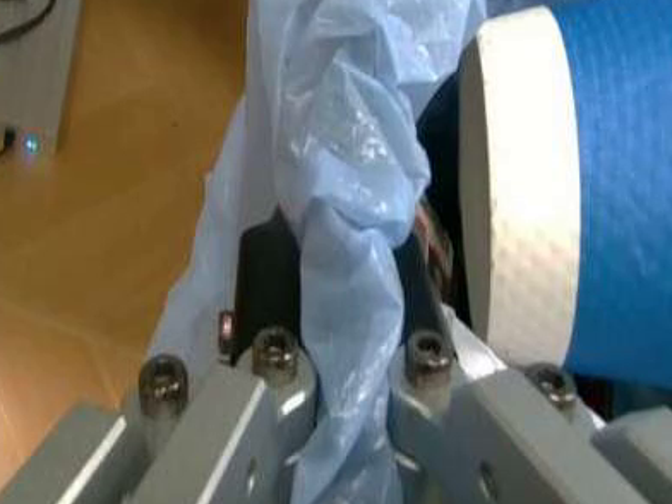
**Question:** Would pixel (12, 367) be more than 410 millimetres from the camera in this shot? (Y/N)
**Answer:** Y

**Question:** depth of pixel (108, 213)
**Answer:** approximately 925 millimetres

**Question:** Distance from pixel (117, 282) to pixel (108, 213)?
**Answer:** approximately 95 millimetres

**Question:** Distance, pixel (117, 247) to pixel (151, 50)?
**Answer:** approximately 329 millimetres

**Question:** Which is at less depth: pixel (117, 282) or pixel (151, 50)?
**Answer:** pixel (117, 282)

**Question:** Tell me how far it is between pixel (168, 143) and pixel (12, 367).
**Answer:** approximately 402 millimetres

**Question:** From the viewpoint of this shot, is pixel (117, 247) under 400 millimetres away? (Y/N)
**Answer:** N

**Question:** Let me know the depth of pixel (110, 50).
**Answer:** approximately 1018 millimetres

